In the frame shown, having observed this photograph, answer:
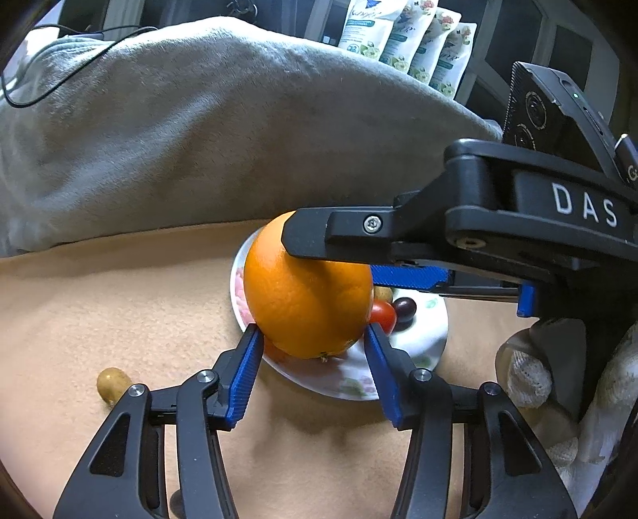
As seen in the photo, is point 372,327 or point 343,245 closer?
point 343,245

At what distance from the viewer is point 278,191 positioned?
0.210 m

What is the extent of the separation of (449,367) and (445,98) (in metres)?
0.281

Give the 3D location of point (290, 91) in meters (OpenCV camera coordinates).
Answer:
(-0.018, -0.127, 0.146)

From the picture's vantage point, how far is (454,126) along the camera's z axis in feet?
0.728

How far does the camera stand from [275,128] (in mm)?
164

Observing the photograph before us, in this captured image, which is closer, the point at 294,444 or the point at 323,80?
the point at 294,444

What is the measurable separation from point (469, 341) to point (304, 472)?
19.8cm

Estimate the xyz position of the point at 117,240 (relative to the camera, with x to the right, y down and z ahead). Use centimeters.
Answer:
(-18.0, -2.2, 17.0)

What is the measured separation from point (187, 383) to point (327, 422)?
4.18 inches

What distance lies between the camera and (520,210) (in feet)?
0.109

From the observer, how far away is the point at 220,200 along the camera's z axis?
188 millimetres

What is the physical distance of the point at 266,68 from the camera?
0.419 feet

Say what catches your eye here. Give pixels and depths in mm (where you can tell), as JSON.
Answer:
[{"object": "yellow-green fruit", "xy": [112, 383]}, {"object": "grey blanket", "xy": [198, 139], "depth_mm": 144}, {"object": "tan cloth", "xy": [119, 303], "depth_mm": 148}, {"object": "plate", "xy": [423, 339], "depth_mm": 175}]

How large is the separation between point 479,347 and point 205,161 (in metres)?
0.304

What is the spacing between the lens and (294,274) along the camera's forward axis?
3.82 inches

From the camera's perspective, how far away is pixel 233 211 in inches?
8.00

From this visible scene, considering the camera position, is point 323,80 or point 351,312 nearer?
point 351,312
